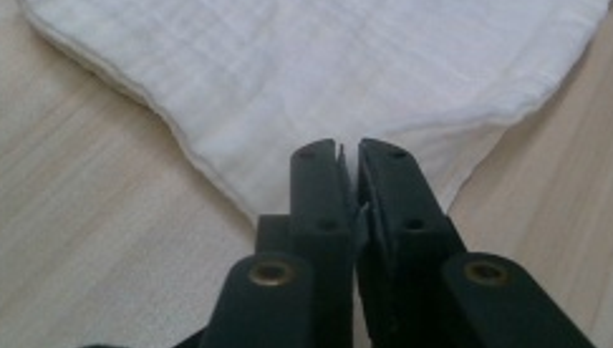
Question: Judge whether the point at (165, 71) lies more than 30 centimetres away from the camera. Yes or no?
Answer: no

